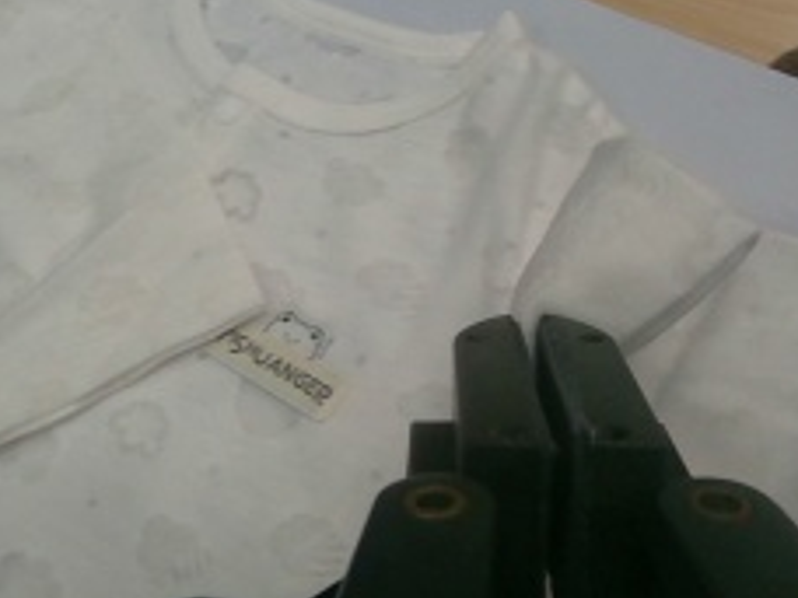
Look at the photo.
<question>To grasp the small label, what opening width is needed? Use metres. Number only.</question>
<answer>0.021</answer>
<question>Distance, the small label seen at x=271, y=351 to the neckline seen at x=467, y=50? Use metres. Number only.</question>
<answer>0.109</answer>
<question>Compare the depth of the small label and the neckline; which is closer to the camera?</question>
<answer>small label</answer>
